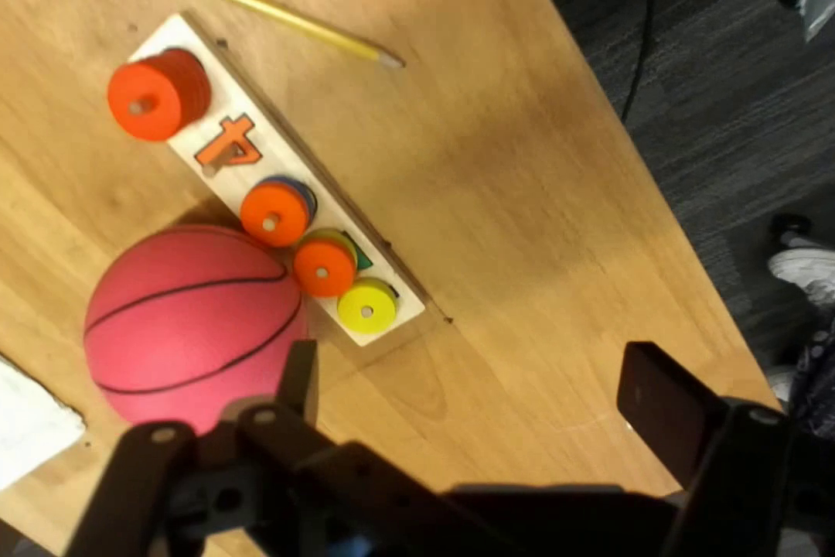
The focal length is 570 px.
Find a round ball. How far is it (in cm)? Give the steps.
Position in the image: (195, 323)
Endpoints: (94, 381), (287, 272)
Size in the image = sqrt((287 - 94)**2 + (381 - 272)**2) = 222 px
True size ~ 11.0 cm
Distance from the camera = focal length * true size / size in the image = 570 * 11.0 / 222 = 28.2 cm
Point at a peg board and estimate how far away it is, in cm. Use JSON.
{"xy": [178, 33], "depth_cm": 28.8}
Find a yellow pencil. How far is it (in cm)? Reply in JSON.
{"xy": [377, 51], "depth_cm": 29.1}
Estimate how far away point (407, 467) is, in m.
0.443
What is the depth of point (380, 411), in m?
0.416
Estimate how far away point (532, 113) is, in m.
0.302
